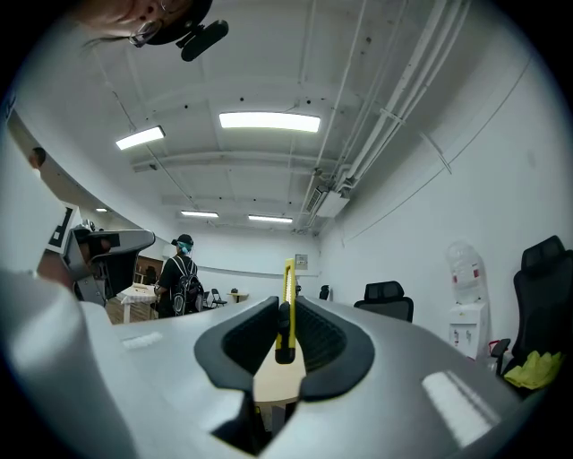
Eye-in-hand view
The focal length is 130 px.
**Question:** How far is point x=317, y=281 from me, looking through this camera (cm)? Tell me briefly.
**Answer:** That's 482 centimetres.

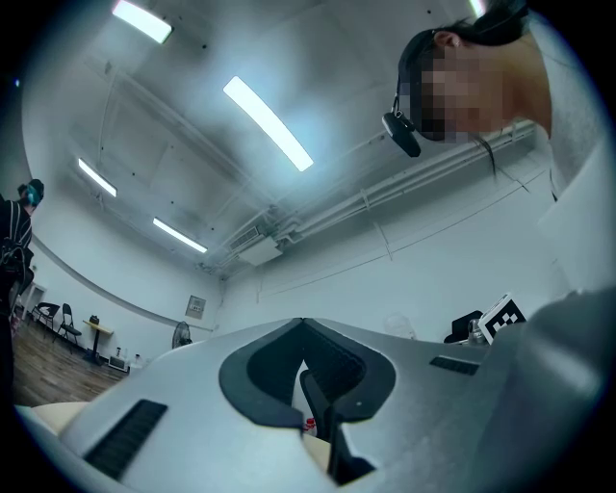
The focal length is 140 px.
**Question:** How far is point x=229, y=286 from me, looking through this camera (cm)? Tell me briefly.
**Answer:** That's 405 centimetres.

